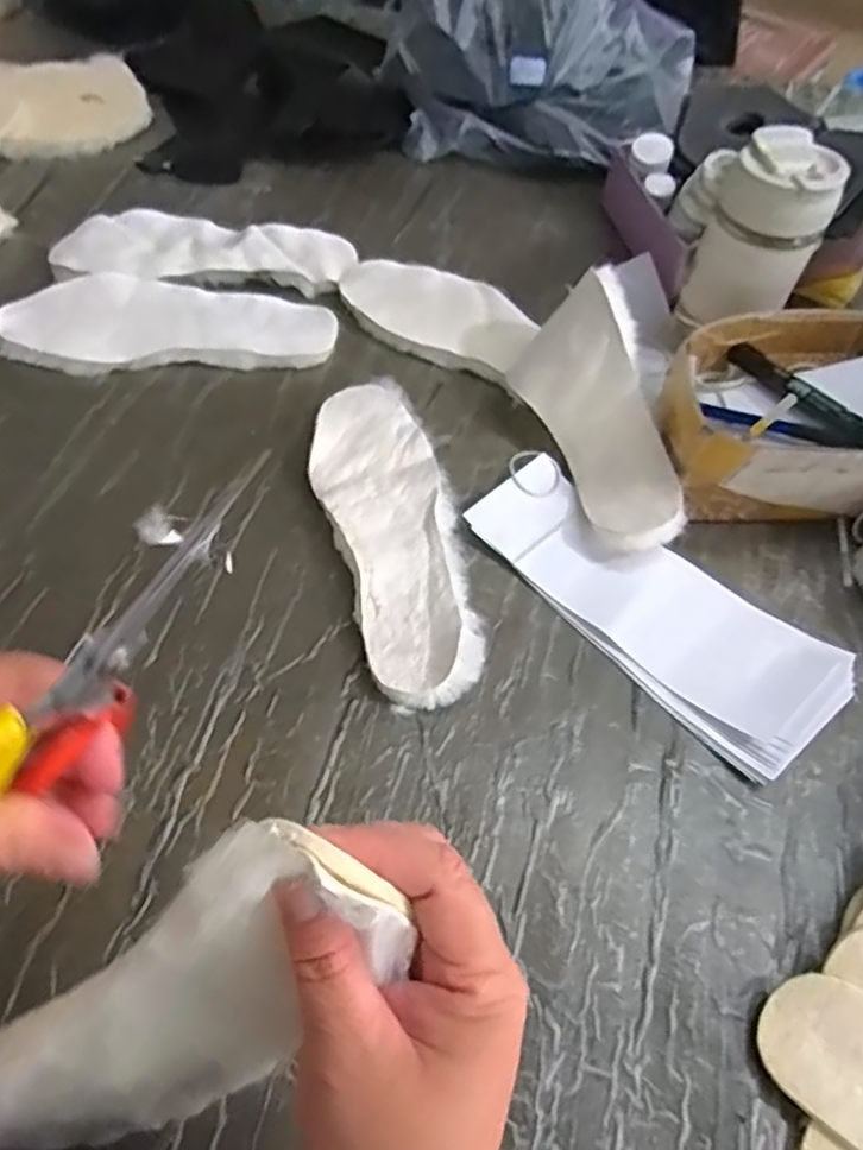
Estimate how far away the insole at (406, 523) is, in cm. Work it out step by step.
Endpoints: (348, 387), (450, 703)
Physical size ≈ 23.8 cm
Size in pixels = √((450 − 348)² + (703 − 387)²) = 332 px
Focal length ≈ 780 px
Depth = focal length × physical size ÷ size in pixels = 780 × 23.8 ÷ 332 = 55.9 cm
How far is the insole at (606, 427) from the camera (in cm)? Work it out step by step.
Endpoints: (587, 269), (666, 542)
Physical size ≈ 21.4 cm
Size in pixels = √((666 − 587)² + (542 − 269)²) = 284 px
Depth = focal length × physical size ÷ size in pixels = 780 × 21.4 ÷ 284 = 58.8 cm
